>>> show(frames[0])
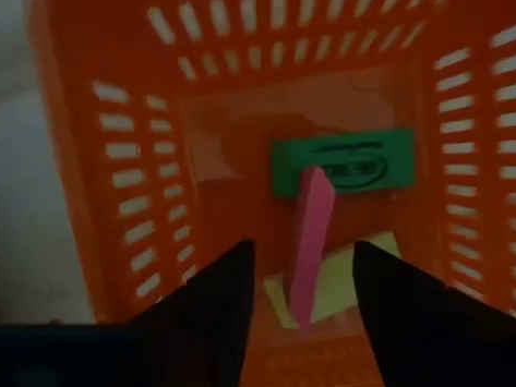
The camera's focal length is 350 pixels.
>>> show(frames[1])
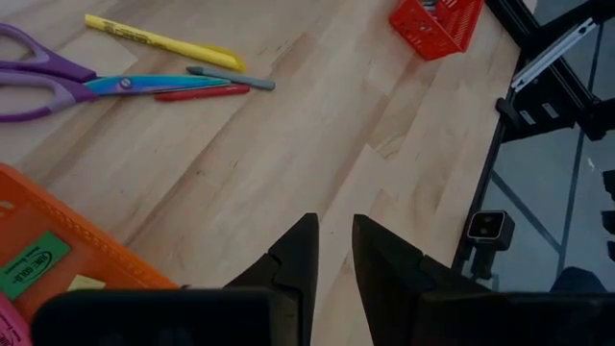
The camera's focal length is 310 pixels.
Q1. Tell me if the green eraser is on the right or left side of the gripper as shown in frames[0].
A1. right

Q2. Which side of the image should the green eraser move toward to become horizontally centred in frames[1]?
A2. right

